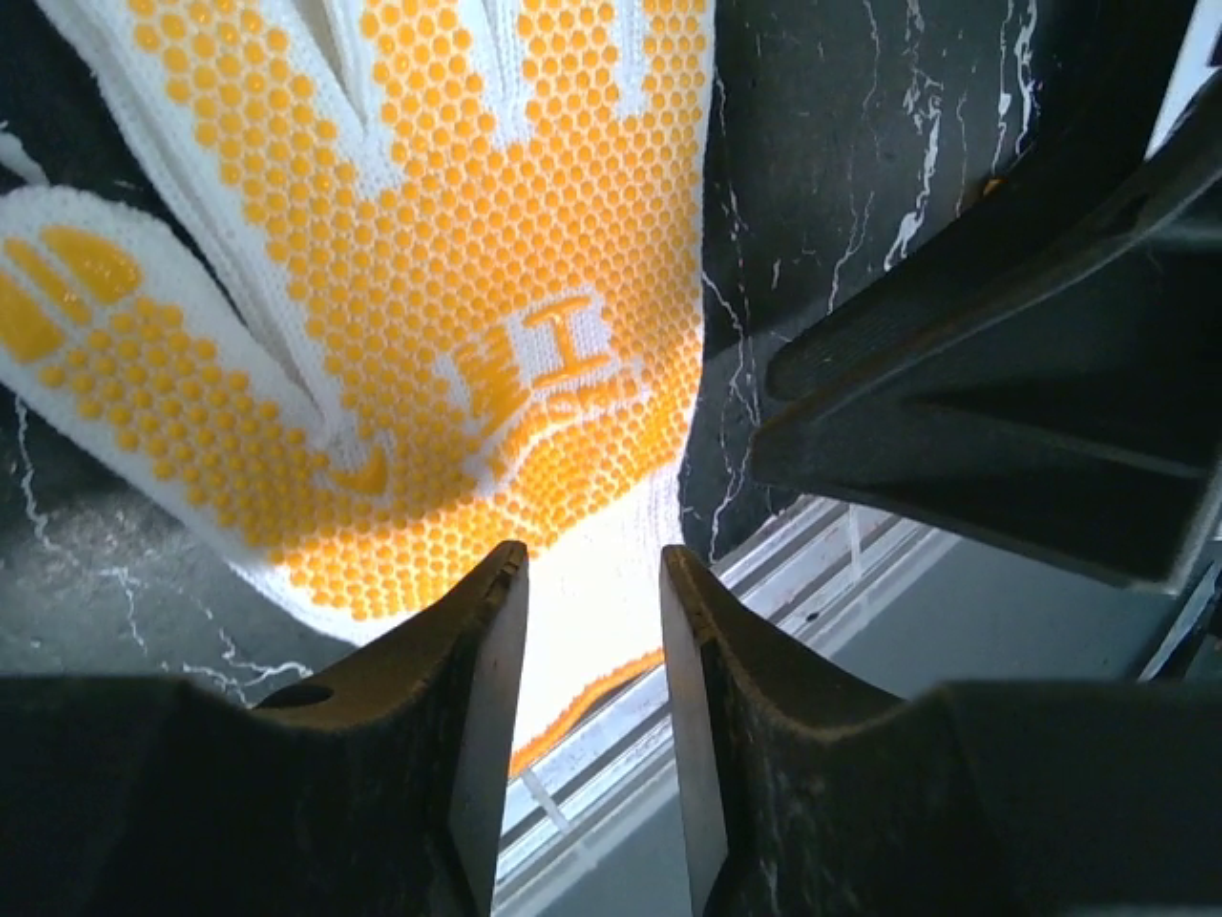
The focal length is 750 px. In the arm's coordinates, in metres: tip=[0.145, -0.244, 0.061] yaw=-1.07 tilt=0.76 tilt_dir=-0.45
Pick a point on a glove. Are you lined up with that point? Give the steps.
Glove: pixel (426, 358)
Where the gripper would land if lowered straight down: (515, 502)
Gap right in the picture ≈ -0.017 m
Gap up in the picture ≈ 0.036 m
Picture right, in the arm's axes = (cos(yaw), sin(yaw)) = (cos(-1.07), sin(-1.07)) = (0.480, -0.877)
Picture up, in the arm's axes = (-sin(yaw), cos(yaw)) = (0.877, 0.480)
Move = gap right × picture right + gap up × picture up = -0.017 × (0.480, -0.877) + 0.036 × (0.877, 0.480) = (0.023, 0.032) m
Goal = tip + move = (0.145, -0.244) + (0.023, 0.032) = (0.168, -0.212) m
Distance to move = √(0.023² + 0.032²) = 0.039 m
Lined up (within 0.02 m)? 0.039 ≥ 0.02, so no
